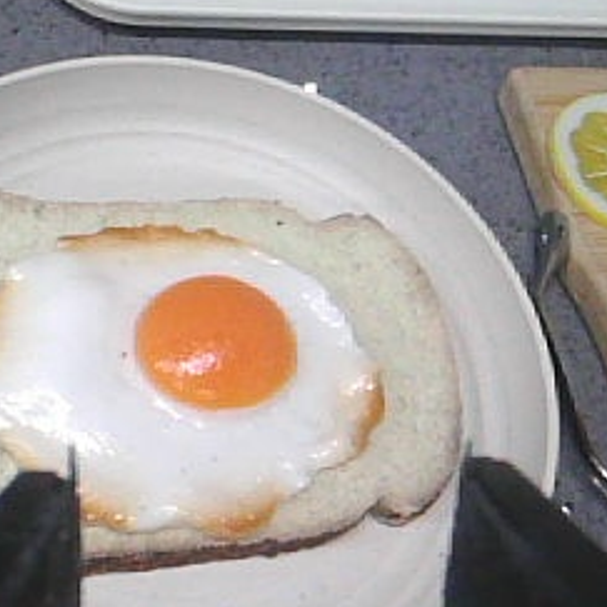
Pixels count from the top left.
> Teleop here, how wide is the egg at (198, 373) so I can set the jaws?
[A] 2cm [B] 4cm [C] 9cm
[C]
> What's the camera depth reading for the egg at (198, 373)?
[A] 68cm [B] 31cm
[B]
